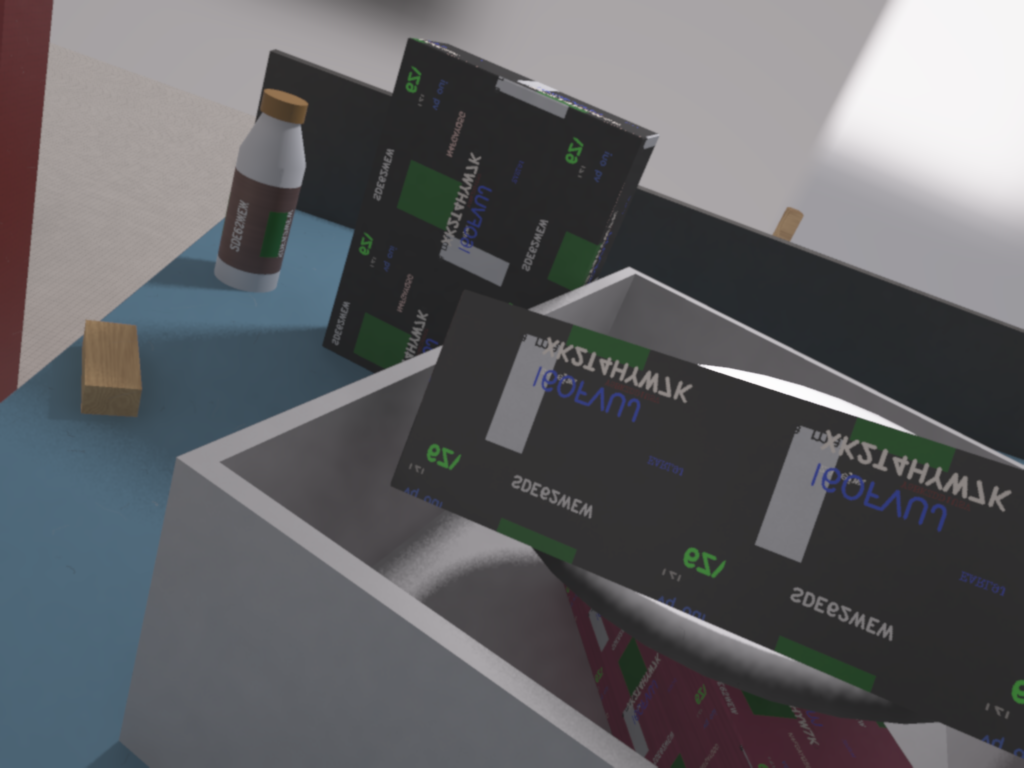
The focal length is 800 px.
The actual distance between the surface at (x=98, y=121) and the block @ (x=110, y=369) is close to 144 in.
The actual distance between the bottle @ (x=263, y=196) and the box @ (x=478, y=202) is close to 7 in.
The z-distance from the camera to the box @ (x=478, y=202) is 19 in.
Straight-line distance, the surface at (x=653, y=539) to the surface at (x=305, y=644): 4 in.
